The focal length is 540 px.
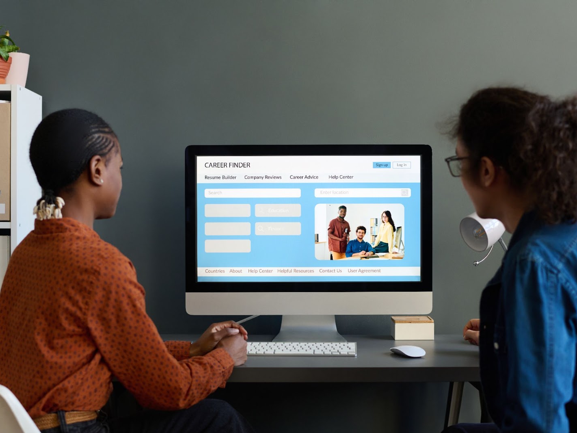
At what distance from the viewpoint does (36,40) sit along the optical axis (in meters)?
2.10

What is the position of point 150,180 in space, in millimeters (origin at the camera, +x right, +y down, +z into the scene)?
(-531, -139, 2085)

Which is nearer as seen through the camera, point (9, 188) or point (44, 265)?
point (44, 265)

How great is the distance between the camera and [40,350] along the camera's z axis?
1060mm

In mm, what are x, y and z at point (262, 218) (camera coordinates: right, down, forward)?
(-87, 6, 1785)

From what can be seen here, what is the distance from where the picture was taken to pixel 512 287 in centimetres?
89

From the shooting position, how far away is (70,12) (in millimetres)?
2091

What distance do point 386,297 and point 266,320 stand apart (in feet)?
1.71

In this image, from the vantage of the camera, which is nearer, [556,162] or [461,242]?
[556,162]

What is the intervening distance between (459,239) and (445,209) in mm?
126

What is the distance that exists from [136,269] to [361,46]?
1.20 m

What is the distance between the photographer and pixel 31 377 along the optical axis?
107 cm

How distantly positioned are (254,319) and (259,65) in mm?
963

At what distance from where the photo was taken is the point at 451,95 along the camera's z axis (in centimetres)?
204

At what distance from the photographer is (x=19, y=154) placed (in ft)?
5.94

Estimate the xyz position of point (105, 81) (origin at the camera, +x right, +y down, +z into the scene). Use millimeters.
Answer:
(-702, -516, 2089)

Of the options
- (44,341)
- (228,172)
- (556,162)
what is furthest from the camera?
(228,172)

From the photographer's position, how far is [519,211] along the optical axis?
41.5 inches

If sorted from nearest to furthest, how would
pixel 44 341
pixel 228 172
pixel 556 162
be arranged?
pixel 556 162 → pixel 44 341 → pixel 228 172

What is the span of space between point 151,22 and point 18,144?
68 centimetres

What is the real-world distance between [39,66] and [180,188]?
0.73 metres

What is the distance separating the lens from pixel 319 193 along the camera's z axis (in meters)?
1.78

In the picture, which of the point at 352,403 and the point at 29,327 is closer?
the point at 29,327
